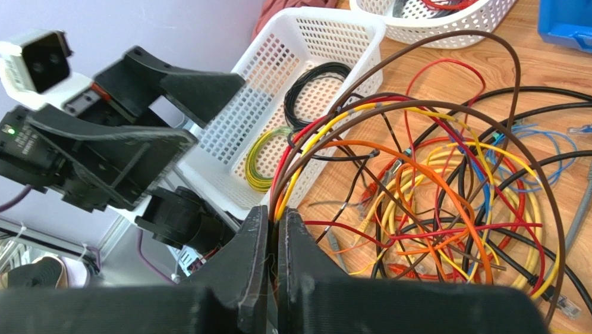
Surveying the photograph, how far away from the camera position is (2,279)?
3.566 feet

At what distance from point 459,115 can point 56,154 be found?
481 mm

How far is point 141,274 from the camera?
744 millimetres

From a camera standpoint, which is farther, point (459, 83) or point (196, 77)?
point (459, 83)

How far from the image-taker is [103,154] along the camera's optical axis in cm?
27.8

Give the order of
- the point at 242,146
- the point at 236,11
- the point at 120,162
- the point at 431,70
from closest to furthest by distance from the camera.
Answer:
the point at 120,162 < the point at 431,70 < the point at 242,146 < the point at 236,11

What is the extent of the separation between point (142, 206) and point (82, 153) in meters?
0.298

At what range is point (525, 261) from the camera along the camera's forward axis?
1.343 ft

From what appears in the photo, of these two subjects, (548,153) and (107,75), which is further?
(548,153)

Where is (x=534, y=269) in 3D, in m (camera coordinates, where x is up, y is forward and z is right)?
(-0.104, 0.402, 0.241)

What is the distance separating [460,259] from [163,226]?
39.5cm

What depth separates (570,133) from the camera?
1.419ft

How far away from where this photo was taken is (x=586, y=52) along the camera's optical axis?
47.6 cm

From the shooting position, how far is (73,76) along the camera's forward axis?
0.321m

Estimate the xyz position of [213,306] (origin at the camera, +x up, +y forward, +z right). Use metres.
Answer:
(-0.015, 0.039, -0.009)

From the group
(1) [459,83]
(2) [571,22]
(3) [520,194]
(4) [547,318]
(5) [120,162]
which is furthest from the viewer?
(1) [459,83]

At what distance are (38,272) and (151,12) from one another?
0.689m

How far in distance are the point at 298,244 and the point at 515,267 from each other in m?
0.385

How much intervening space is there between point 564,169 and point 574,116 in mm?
67

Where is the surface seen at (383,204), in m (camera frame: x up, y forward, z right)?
(-0.050, 0.521, 0.115)

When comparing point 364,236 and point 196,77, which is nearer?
point 196,77

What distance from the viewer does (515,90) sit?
49.5cm

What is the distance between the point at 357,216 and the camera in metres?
0.544
